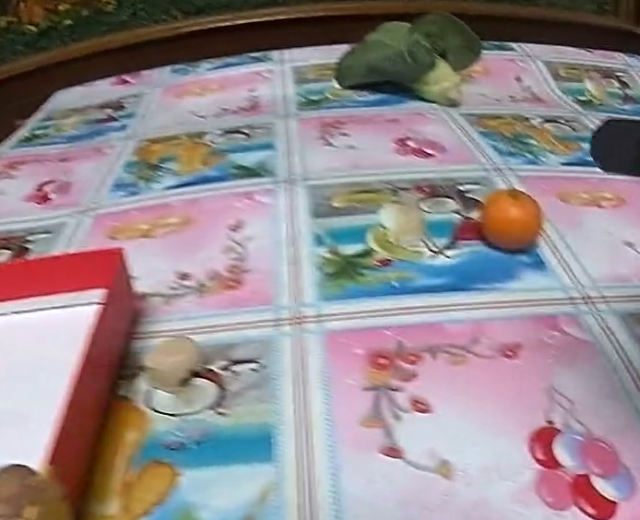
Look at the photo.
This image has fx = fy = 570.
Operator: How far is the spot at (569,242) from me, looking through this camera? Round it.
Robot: 31 cm
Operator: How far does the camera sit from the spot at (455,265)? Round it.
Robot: 29 cm
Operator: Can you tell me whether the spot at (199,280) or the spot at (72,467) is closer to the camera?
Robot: the spot at (72,467)
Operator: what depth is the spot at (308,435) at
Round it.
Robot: 20 cm
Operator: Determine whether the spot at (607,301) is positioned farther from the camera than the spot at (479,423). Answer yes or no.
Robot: yes
